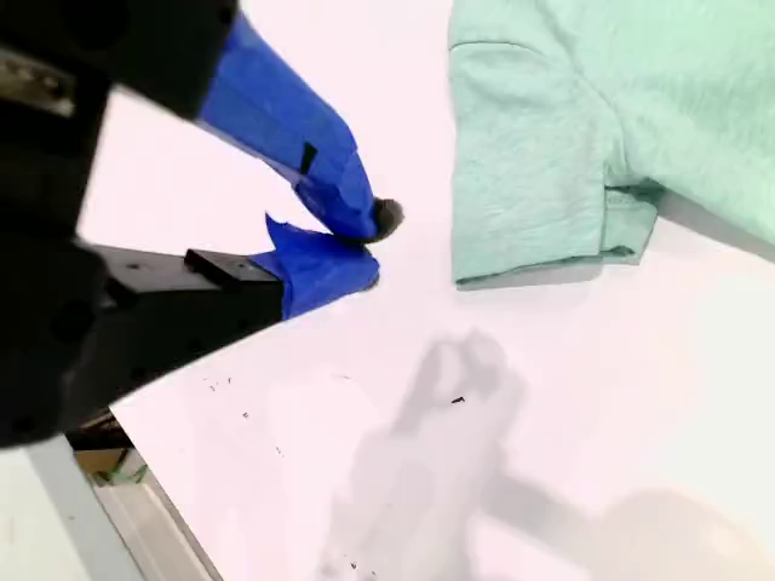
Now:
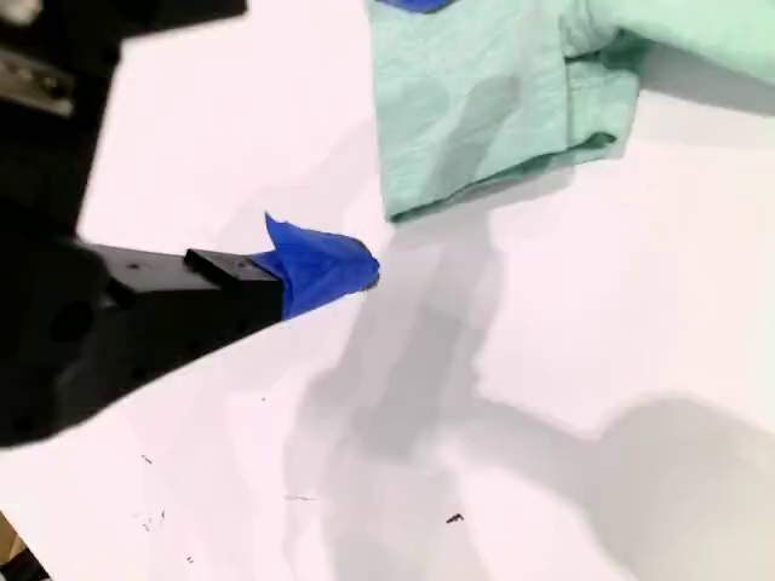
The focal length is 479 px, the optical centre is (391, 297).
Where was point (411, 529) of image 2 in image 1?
[427, 412]
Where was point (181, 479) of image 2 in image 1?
[239, 363]
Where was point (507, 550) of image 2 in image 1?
[497, 430]
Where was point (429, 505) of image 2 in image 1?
[444, 396]
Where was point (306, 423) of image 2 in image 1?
[357, 329]
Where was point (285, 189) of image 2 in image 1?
[371, 145]
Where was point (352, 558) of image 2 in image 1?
[376, 431]
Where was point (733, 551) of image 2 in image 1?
[649, 437]
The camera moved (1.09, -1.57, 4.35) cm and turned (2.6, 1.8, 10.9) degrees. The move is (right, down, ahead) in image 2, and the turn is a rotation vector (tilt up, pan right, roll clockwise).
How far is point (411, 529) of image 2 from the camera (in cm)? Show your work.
In image 1: (427, 412)
Lens distortion: small
Corrected for the turn = (427, 412) rotated by (-2.6, -1.8, -10.9) degrees = (436, 427)
Shift in y = 427 − 529 = -102 px
Pixels from centre = 427 − 297 = 130 px
Depth = (focal length × move down − pixels from centre × move ahead) / shift = (479 × (-1.57) − 130 × 4.35) / (-102) = (-752.03 − 565.5) / (-102) = -1317.53 / (-102) = 12.9 cm
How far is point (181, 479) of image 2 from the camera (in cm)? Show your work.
In image 1: (239, 363)
Lens distortion: small
Corrected for the turn = (239, 363) rotated by (-2.6, -1.8, -10.9) degrees = (239, 416)
Shift in y = 416 − 479 = -63 px
Pixels from centre = 416 − 297 = 119 px
Depth = (focal length × move down − pixels from centre × move ahead) / shift = (479 × (-1.57) − 119 × 4.35) / (-63) = (-752.03 − 517.65) / (-63) = -1269.68 / (-63) = 20.2 cm
